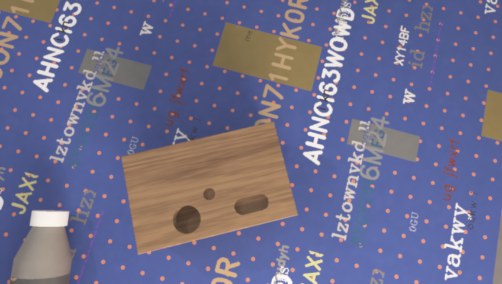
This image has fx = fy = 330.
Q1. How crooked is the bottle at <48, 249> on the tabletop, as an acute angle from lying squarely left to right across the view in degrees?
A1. approx. 88 deg

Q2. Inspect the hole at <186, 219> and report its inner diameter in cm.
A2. approx. 2 centimeters

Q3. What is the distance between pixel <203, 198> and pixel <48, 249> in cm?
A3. approx. 15 centimeters

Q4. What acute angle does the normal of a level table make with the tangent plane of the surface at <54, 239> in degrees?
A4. approx. 36 deg

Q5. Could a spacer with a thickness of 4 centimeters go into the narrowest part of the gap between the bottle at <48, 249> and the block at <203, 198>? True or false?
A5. true

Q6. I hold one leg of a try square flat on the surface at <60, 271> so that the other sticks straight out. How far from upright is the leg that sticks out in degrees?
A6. approx. 67 deg

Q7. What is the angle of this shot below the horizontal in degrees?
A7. approx. 80 deg

